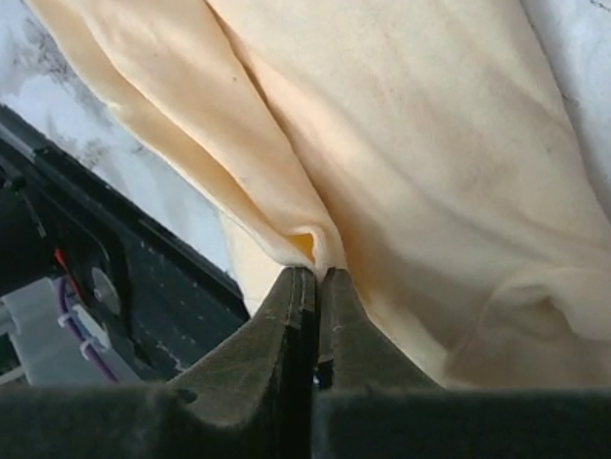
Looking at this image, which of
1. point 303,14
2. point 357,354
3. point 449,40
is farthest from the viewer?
point 303,14

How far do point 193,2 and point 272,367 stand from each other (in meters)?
0.118

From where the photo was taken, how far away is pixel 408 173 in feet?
0.451

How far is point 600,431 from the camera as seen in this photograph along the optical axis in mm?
32

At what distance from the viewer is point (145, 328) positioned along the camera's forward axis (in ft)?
1.129

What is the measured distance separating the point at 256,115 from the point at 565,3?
0.086 m

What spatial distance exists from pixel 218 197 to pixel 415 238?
0.177 ft

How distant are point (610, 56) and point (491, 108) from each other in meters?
0.025

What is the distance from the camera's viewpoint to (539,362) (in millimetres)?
129

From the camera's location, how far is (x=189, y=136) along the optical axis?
167 millimetres

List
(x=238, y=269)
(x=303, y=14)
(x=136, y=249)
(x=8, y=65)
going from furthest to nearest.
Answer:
1. (x=8, y=65)
2. (x=136, y=249)
3. (x=238, y=269)
4. (x=303, y=14)

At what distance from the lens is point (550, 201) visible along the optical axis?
115 mm

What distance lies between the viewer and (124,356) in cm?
40.1

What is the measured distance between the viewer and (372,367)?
8.6 centimetres

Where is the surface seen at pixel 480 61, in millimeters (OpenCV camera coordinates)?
(34, -33, 114)

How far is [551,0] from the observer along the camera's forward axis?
0.331 ft

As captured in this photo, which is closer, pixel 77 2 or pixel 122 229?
pixel 77 2

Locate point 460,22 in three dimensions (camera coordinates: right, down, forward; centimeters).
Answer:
(3.0, -4.0, 11.3)

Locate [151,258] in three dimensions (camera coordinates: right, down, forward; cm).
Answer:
(-7.5, 1.4, 30.4)

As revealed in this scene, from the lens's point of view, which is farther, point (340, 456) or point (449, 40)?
point (449, 40)

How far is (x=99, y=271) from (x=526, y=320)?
272 millimetres

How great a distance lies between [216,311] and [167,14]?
0.139m
